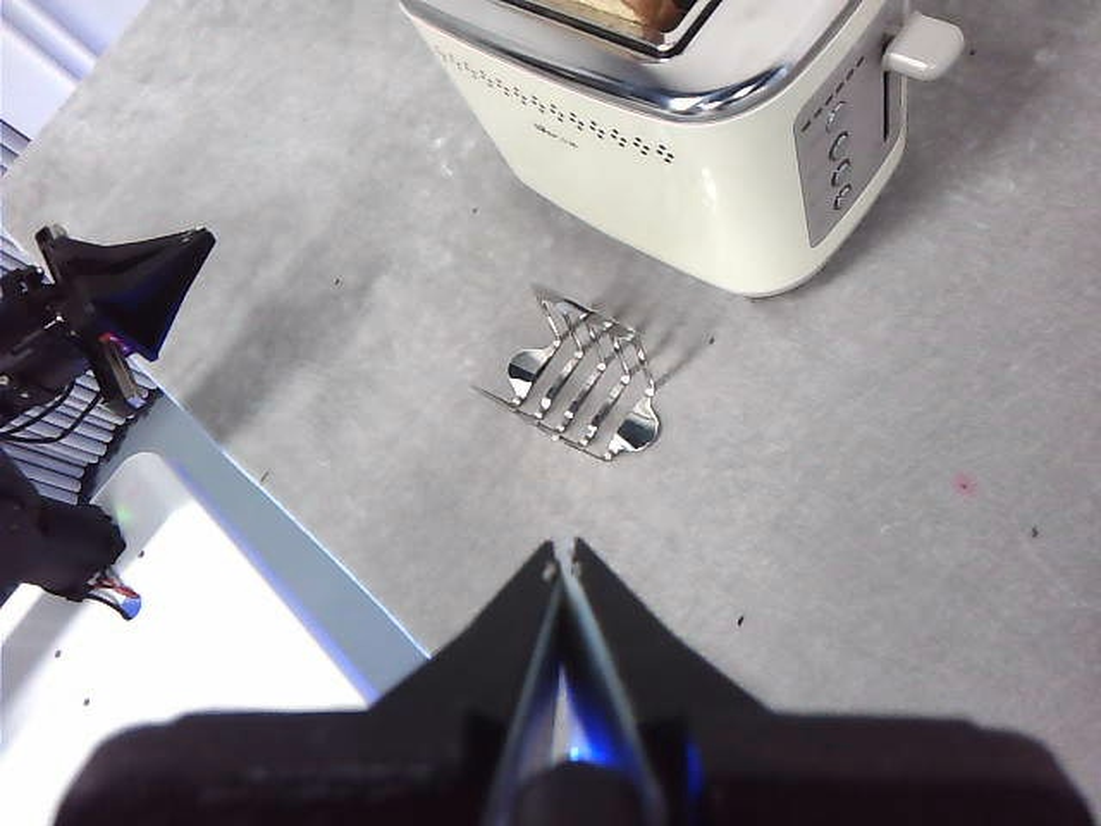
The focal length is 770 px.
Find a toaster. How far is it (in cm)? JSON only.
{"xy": [688, 155], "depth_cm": 34.3}
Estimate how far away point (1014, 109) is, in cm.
45.2
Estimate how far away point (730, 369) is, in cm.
46.0
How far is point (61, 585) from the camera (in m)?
0.562
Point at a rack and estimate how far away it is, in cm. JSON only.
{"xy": [584, 384], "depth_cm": 49.2}
